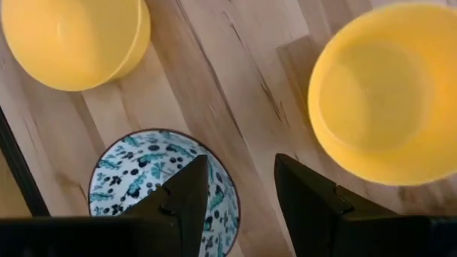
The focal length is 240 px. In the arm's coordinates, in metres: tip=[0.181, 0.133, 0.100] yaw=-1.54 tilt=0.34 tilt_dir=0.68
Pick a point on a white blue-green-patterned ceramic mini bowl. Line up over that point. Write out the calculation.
White blue-green-patterned ceramic mini bowl: pixel (149, 155)
Where the gripper would land: (258, 131)
Offset right in the image: about -0.095 m
Offset up in the image: about -0.021 m
Image right, in the arm's axes = (cos(yaw), sin(yaw)) = (cos(-1.54), sin(-1.54)) = (0.031, -1.000)
Image up, in the arm's axes = (-sin(yaw), cos(yaw)) = (1.000, 0.031)
Move = offset right * image right + offset up * image up = -0.095 * (0.031, -1.000) + (-0.021) * (1.000, 0.031) = (-0.024, 0.094) m
New position = tip + move = (0.181, 0.133) + (-0.024, 0.094) = (0.157, 0.227) m
Distance to move = sqrt((-0.024)^2 + 0.094^2) = 0.097 m
Lined up before moving (within 0.02 m)? 0.097 >= 0.02, so no
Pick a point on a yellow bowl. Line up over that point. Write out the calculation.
Yellow bowl: pixel (382, 92)
Where the gripper would land: (258, 131)
Offset right in the image: about 0.101 m
Offset up in the image: about 0.034 m
Image right, in the arm's axes = (cos(yaw), sin(yaw)) = (cos(-1.54), sin(-1.54)) = (0.031, -1.000)
Image up, in the arm's axes = (-sin(yaw), cos(yaw)) = (1.000, 0.031)
Move = offset right * image right + offset up * image up = 0.101 * (0.031, -1.000) + 0.034 * (1.000, 0.031) = (0.037, -0.100) m
New position = tip + move = (0.181, 0.133) + (0.037, -0.100) = (0.218, 0.033) m
Distance to move = sqrt(0.037^2 + (-0.100)^2) = 0.107 m
Lined up before moving (within 0.02 m)? 0.107 >= 0.02, so no
